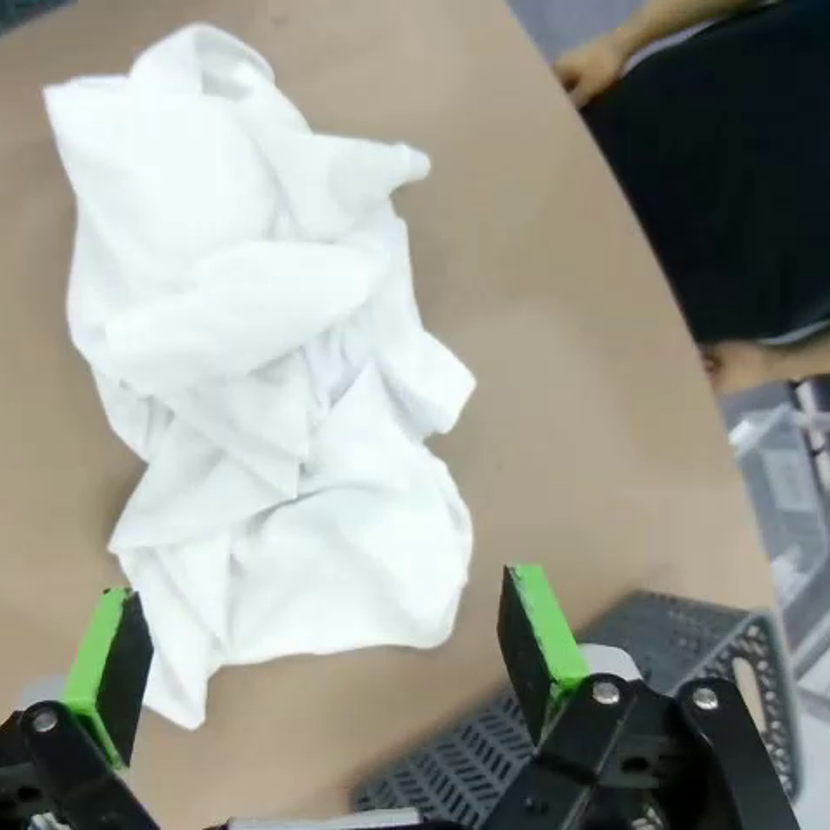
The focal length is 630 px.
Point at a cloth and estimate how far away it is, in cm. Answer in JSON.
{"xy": [272, 372], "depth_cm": 32.4}
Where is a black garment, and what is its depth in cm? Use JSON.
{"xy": [753, 139], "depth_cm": 42.3}
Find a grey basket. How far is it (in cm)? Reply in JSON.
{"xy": [678, 640], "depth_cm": 35.0}
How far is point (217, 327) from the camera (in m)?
0.31
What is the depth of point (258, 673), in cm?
37.6
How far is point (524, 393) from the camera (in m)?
0.42
